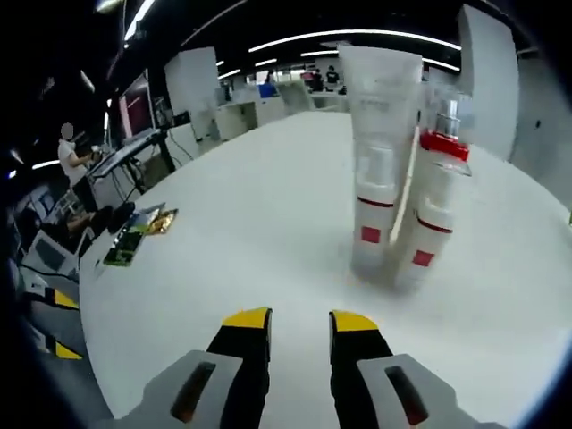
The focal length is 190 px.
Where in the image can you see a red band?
(444, 146)

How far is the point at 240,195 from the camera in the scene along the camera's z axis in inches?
11.81

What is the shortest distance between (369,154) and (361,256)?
0.285 ft

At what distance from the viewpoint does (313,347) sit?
0.126 metres

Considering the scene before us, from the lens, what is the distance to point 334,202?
10.24 inches

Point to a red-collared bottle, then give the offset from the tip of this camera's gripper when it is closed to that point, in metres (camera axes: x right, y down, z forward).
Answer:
(435, 201), offset (0.073, -0.069, -0.035)

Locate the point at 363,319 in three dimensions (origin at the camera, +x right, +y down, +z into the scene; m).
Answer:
(0.039, 0.056, 0.097)

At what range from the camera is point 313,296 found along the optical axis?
0.161 m

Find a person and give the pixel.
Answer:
(70, 156)

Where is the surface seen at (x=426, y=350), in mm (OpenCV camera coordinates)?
(107, 105, 103)

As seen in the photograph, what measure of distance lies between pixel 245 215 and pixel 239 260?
7.8cm

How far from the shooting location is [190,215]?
0.274 m

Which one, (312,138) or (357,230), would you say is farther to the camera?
(312,138)

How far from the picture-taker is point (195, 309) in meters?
0.156

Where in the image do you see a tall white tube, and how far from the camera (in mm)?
[382, 99], 97 mm

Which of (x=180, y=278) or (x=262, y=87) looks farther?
(x=262, y=87)

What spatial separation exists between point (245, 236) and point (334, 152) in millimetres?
289

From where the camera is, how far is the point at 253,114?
2.870m

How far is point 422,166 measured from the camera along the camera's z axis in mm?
103

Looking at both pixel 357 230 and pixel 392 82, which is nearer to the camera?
pixel 392 82

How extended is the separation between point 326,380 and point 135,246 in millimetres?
330
